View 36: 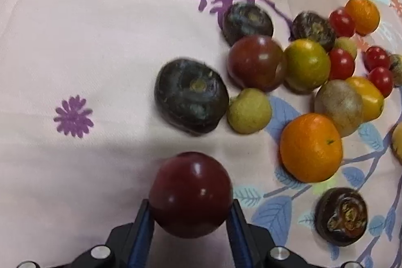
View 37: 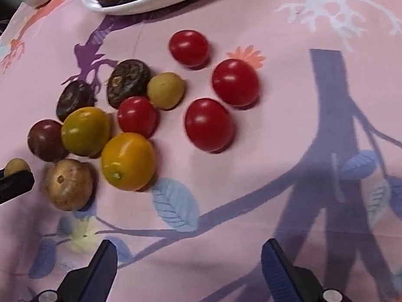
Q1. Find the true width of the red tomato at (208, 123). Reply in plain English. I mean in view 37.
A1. 0.034 m or so.

